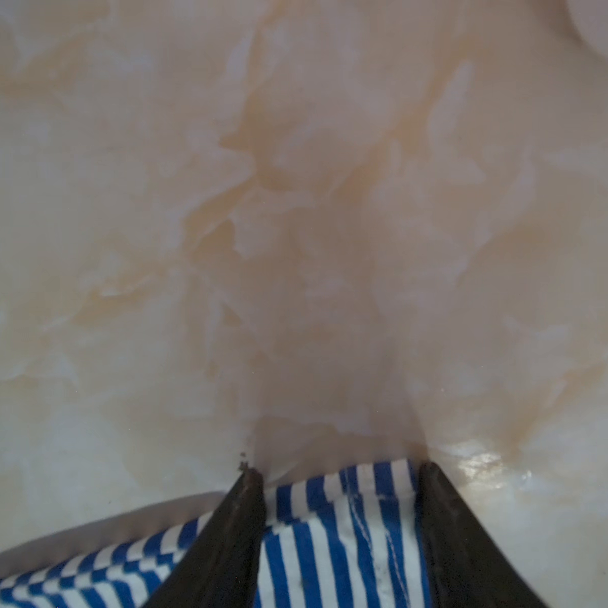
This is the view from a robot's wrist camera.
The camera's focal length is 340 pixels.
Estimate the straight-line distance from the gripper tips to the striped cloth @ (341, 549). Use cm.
1.4
